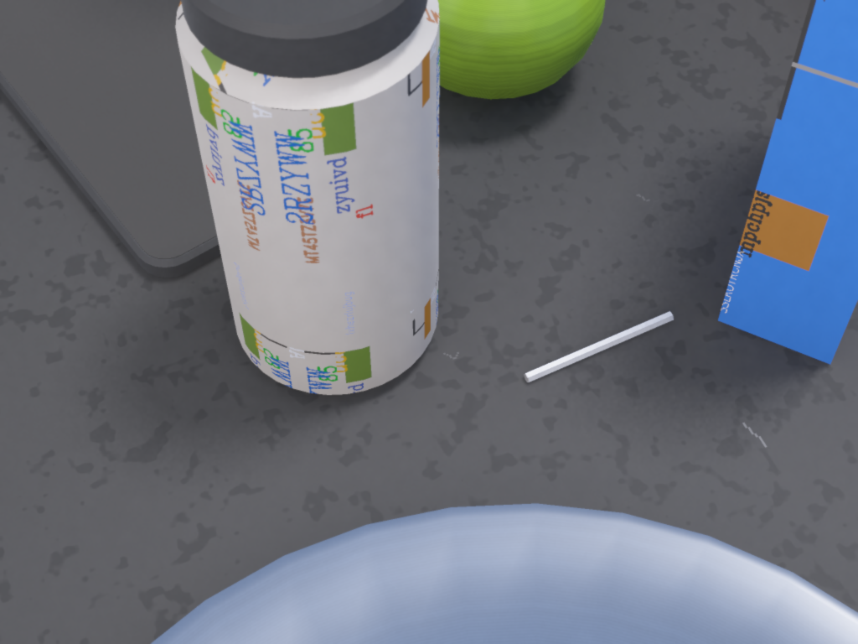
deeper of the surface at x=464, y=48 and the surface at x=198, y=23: The surface at x=464, y=48.
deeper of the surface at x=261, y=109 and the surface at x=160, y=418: The surface at x=160, y=418.
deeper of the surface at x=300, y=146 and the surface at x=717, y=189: The surface at x=717, y=189.
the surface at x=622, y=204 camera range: 0.433 metres.
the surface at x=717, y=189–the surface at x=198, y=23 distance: 0.206 metres.
